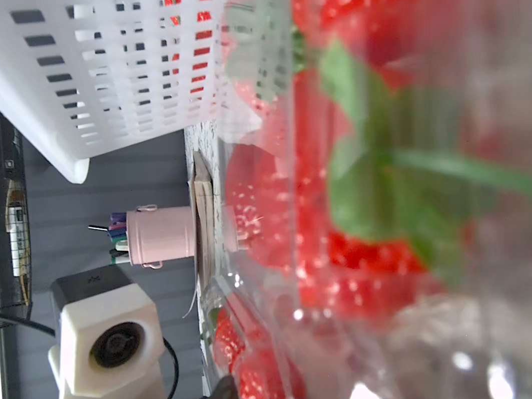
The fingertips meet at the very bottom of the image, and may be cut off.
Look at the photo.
What distance separates the white basket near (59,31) from the camera? Tell me briefly. 13.4 centimetres from the camera.
Is the white basket found on the right side of the jaws from the camera's view? No
To aim at the white basket, must I shift up or down in what my camera sees? Tell me briefly. Up, in the image.
